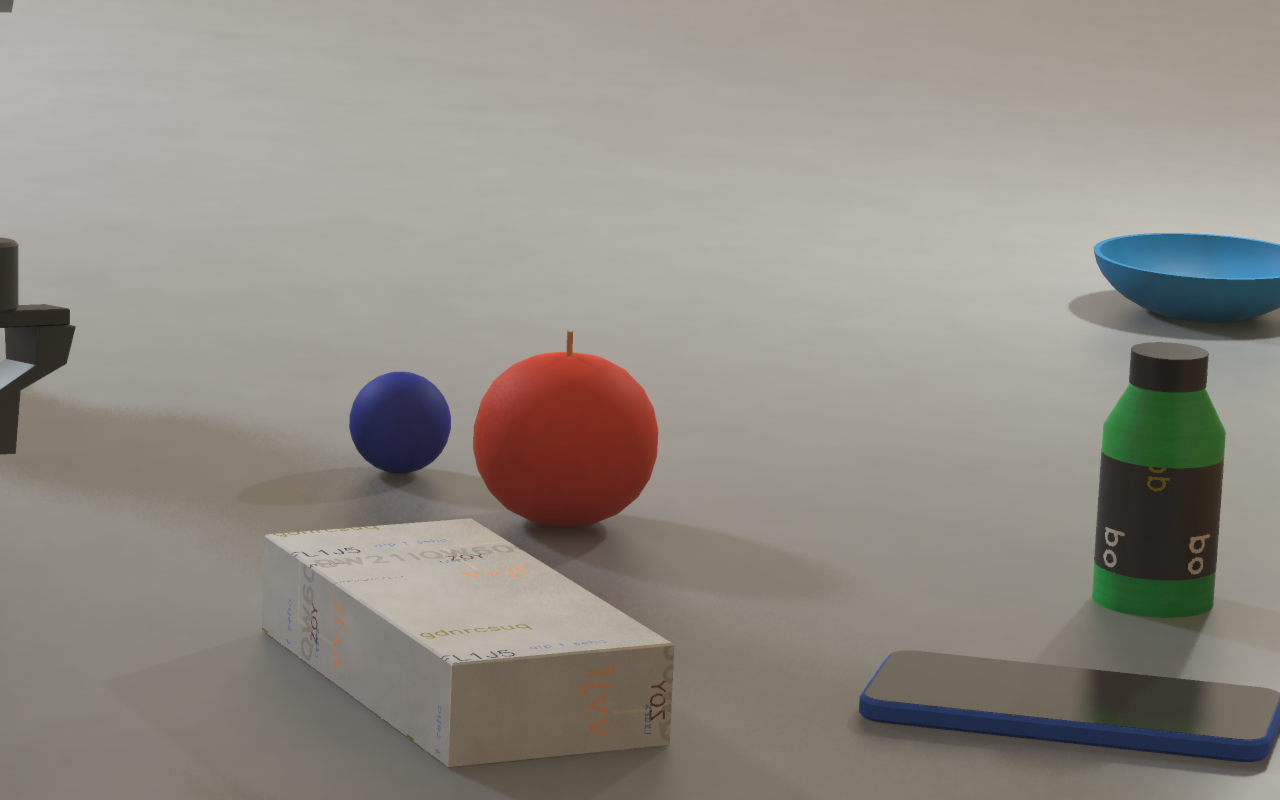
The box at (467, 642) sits 1.72 metres from the camera.
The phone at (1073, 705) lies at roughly 1.78 metres from the camera.
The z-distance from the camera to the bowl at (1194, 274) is 2.52 metres.
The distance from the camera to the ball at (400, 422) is 2.07 metres.
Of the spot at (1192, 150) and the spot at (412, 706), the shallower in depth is the spot at (412, 706).
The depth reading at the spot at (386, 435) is 2.07 metres.
